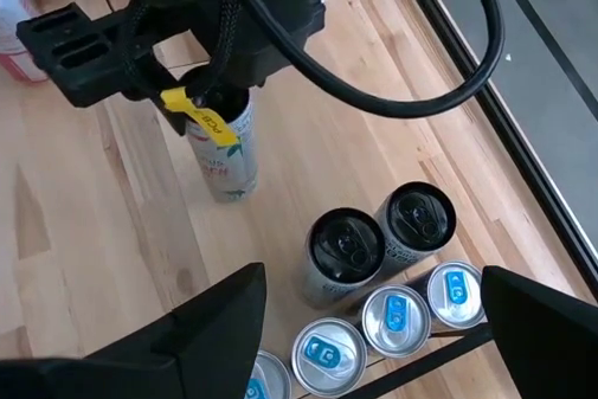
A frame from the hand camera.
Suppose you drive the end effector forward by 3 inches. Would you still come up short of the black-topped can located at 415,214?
yes
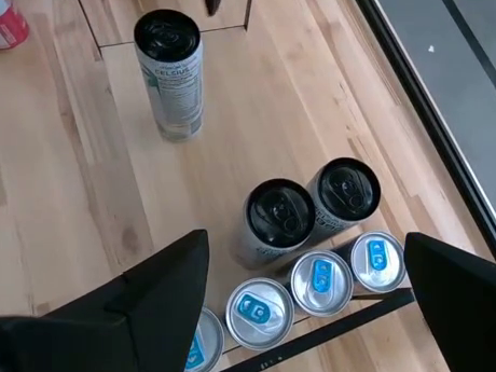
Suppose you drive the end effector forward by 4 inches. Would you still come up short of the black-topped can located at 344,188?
yes
